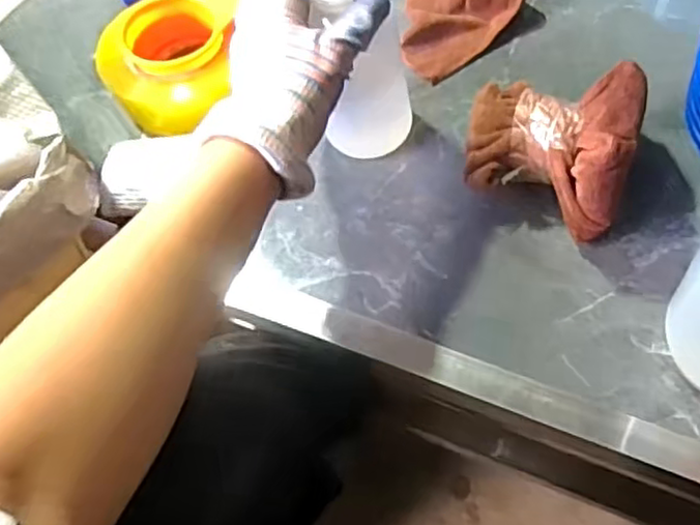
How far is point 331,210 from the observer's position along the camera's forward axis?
1.775ft

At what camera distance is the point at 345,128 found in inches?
21.71

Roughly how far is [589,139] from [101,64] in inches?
15.52

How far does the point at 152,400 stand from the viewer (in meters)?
0.338

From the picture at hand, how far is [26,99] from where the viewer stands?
1.720 ft

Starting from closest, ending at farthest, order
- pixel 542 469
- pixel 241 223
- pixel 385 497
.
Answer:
pixel 241 223
pixel 542 469
pixel 385 497

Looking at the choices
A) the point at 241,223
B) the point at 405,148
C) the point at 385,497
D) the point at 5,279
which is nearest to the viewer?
the point at 241,223

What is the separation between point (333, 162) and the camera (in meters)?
0.560

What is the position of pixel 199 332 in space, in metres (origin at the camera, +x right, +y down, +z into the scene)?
(-0.069, 0.032, 0.361)

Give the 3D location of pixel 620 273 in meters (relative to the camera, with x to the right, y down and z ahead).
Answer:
(0.193, 0.010, 0.473)

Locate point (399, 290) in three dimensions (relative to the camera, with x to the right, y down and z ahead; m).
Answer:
(0.037, 0.019, 0.502)

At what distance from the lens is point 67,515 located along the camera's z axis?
1.005 feet

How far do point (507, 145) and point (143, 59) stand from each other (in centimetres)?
31.4

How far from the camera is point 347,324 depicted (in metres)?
0.494

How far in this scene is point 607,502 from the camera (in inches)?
28.56

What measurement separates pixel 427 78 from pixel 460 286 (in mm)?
195

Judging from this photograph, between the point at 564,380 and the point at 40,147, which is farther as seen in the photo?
the point at 40,147

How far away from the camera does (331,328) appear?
498 mm

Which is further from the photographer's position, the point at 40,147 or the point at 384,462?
the point at 384,462

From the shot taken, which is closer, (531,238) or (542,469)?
(531,238)

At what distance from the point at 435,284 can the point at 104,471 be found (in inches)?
9.82

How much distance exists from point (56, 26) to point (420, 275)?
45.5cm

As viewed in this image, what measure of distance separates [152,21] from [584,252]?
39.6 cm
